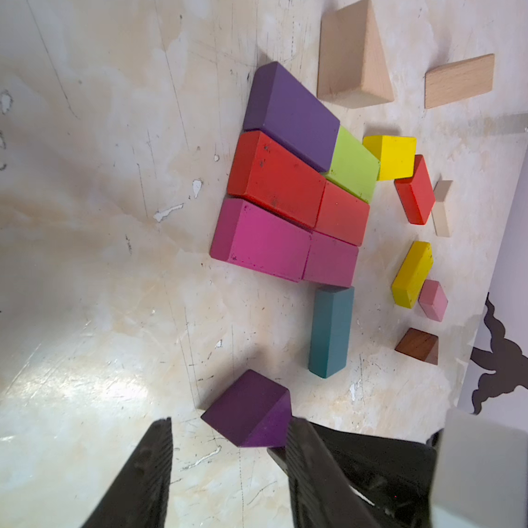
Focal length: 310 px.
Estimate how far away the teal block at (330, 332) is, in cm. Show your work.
True size ≈ 6.3 cm
Opposite edges: (326, 377), (335, 286)
Apparent size = √((335 − 326)² + (377 − 286)²) = 91 px
Distance = focal length × true size / apparent size = 310 × 6.3 / 91 = 21.5 cm
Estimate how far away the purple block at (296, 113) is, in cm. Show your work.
True size ≈ 3.2 cm
Opposite edges: (279, 143), (309, 91)
Apparent size = √((309 − 279)² + (143 − 91)²) = 60 px
Distance = focal length × true size / apparent size = 310 × 3.2 / 60 = 16.5 cm
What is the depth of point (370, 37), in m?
0.165
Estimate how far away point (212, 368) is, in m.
0.172
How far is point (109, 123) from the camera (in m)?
0.116
